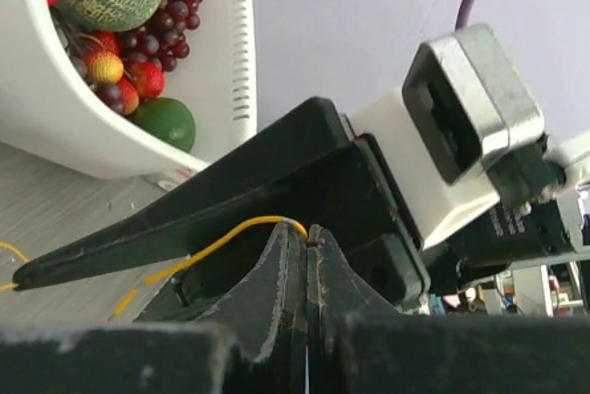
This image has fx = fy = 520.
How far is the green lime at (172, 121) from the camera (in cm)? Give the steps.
Actual span: about 5.9 cm
Endpoints: (141, 106), (195, 133)
Span in the image = sqrt((195 - 141)^2 + (133 - 106)^2) = 60 px
Distance = focal length * actual span / span in the image = 520 * 5.9 / 60 = 51.1 cm
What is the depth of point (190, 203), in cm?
18.4
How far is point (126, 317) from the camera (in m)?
0.526
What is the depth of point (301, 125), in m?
0.188
